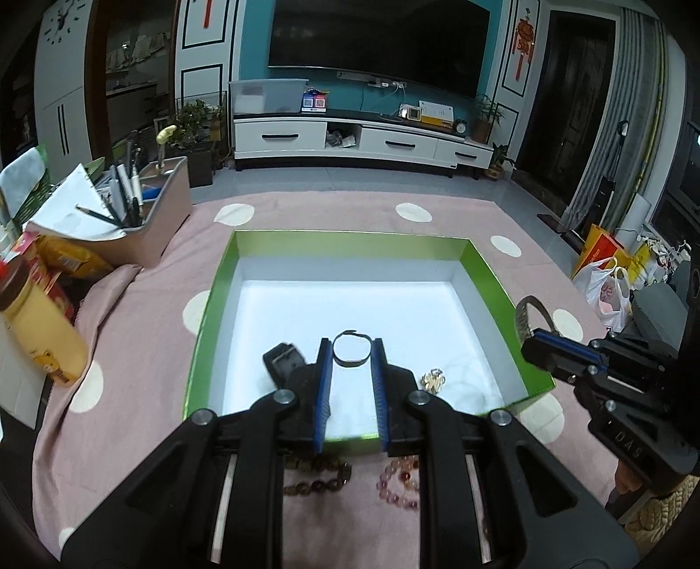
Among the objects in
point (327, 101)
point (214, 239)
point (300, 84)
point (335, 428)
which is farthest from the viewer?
point (327, 101)

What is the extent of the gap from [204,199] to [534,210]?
2.52 metres

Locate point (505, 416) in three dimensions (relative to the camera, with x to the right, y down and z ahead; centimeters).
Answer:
(4.8, 4.2, 6.4)

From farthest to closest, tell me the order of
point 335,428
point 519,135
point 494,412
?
point 519,135 > point 335,428 > point 494,412

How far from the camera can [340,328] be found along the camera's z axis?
0.908ft

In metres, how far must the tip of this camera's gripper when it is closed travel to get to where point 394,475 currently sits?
0.14

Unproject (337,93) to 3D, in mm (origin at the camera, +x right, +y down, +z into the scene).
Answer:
(-88, -1368, 1662)

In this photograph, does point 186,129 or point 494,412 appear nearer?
point 494,412

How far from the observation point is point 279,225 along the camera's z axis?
40.0 cm

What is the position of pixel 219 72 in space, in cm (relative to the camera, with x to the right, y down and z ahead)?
(-90.7, -143.3, 129.8)

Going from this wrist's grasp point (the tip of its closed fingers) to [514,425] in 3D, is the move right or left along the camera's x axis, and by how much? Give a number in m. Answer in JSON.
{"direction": "right", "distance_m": 0.049}

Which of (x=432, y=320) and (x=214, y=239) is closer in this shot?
(x=432, y=320)

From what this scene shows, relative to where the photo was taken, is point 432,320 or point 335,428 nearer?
point 335,428

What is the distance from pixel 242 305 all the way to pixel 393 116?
79.38 inches

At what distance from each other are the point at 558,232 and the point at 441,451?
7.672 feet

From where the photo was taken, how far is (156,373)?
0.20 metres

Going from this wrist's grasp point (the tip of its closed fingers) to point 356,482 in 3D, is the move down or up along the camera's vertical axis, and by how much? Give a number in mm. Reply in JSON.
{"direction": "down", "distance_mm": 126}

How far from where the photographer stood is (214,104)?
4.774 feet

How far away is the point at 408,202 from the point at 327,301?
0.30 meters

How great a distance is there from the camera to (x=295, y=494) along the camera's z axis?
15.1 cm

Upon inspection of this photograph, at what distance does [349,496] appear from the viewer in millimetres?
157

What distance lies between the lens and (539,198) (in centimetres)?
214.2

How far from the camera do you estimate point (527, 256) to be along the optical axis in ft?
1.47

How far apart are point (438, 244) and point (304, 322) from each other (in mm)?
178

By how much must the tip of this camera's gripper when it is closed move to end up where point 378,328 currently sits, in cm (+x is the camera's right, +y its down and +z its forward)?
(3.1, 2.0, 15.2)

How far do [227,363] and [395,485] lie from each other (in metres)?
0.18

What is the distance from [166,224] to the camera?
1.071 ft
